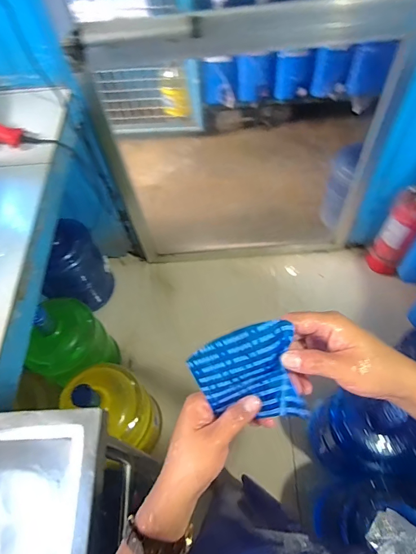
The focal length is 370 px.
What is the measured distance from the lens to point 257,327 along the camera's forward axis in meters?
0.308

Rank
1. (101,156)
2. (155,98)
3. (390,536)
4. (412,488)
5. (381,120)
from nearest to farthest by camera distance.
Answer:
(390,536) → (412,488) → (381,120) → (101,156) → (155,98)

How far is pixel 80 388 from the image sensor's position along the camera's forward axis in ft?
3.152

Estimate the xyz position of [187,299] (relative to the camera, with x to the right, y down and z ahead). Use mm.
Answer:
(-93, 104, 1691)

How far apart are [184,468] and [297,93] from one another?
2027 millimetres

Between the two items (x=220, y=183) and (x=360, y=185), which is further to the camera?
(x=220, y=183)

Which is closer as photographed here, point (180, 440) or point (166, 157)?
point (180, 440)

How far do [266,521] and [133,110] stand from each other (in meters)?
1.933

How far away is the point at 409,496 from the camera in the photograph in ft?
3.038

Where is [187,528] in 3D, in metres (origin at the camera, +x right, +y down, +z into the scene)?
(-0.019, 0.233, 0.345)

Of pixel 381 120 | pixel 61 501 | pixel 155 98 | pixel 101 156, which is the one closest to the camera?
pixel 61 501

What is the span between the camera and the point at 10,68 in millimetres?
1016

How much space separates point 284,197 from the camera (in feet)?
6.741

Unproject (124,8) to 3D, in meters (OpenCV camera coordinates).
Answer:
(-0.355, -1.140, 1.582)

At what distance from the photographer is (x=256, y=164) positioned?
6.865ft

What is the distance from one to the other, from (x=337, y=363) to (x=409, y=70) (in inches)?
39.35

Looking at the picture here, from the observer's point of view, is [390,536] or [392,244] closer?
[390,536]

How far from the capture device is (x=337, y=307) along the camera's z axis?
1.540m

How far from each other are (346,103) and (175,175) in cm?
99.1

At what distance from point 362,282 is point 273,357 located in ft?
4.294

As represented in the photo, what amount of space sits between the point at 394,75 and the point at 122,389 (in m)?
1.147

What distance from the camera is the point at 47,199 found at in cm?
85.8

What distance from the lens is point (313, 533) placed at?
1121mm
